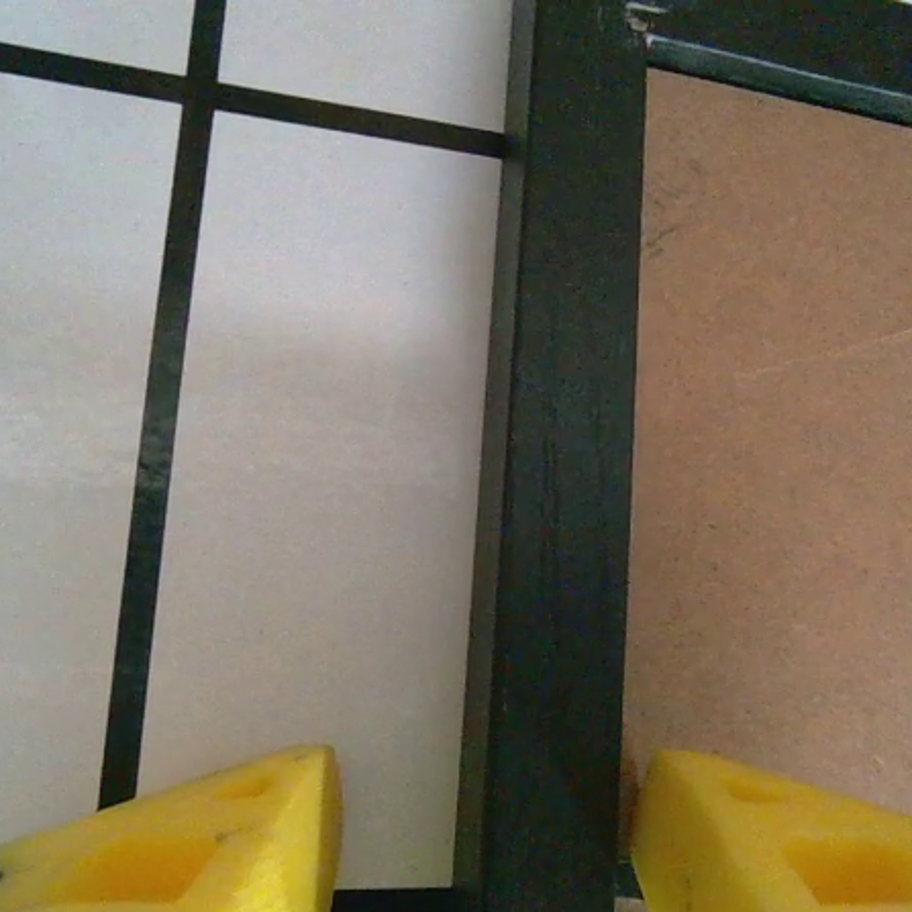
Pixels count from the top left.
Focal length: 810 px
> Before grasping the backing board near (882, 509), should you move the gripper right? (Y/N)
Y
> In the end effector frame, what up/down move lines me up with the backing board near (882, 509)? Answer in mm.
Up by 19mm
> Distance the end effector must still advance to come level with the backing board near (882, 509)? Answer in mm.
About 35mm
